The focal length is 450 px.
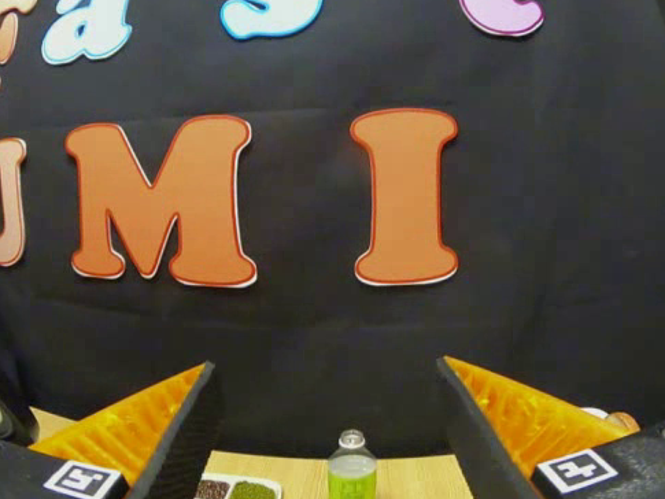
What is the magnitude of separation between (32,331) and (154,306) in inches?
12.78

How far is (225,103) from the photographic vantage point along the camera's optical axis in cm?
65.6

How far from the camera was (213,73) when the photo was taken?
2.136 feet

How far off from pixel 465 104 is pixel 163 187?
1.687 feet

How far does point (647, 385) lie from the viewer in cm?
65.5

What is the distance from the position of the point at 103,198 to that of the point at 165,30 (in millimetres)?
359

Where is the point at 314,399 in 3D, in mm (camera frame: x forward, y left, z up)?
(714, 28, -294)

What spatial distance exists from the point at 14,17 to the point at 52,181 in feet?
1.571

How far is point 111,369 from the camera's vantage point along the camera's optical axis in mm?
740

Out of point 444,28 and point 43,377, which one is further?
point 43,377

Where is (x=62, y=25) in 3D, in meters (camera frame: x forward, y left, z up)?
(0.656, 0.559, 0.490)

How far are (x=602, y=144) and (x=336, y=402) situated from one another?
662mm

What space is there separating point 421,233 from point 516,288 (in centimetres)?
18.9

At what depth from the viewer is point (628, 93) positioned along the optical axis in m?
0.604

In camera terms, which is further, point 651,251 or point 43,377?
point 43,377

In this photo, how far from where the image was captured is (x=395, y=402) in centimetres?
70.2

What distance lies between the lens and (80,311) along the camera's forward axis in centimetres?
72.7

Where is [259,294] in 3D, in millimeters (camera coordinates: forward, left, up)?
(695, 115, -83)

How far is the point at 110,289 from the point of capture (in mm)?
715

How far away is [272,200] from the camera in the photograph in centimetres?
67.2

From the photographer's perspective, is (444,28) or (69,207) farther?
(69,207)
